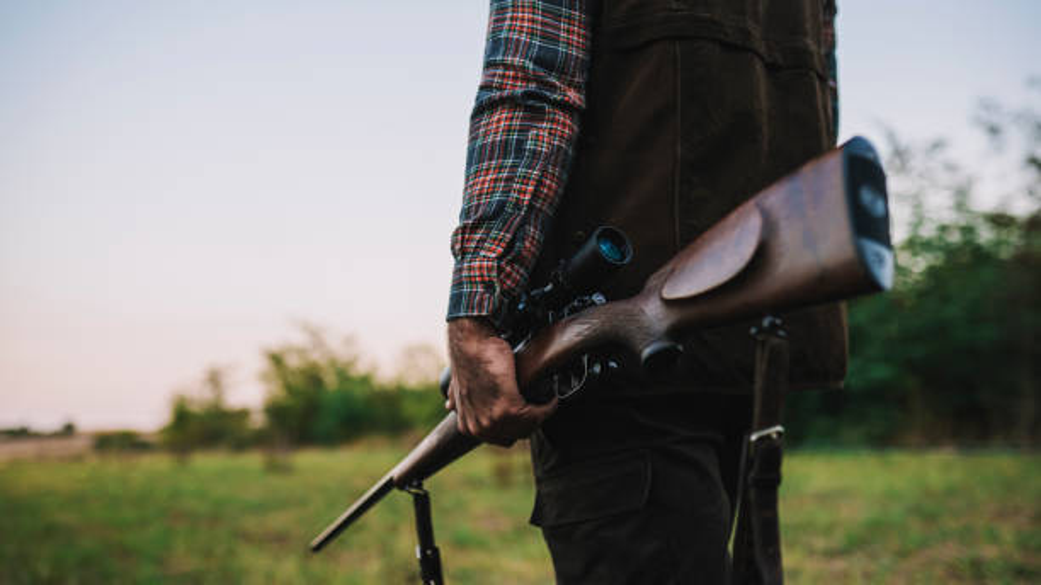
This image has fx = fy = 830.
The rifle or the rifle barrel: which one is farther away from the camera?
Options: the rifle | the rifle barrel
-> the rifle barrel
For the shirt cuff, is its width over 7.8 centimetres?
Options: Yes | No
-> No
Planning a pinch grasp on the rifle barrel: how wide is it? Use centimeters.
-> 2.0 centimetres.
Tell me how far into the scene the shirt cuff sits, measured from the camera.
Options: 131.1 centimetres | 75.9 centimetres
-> 75.9 centimetres
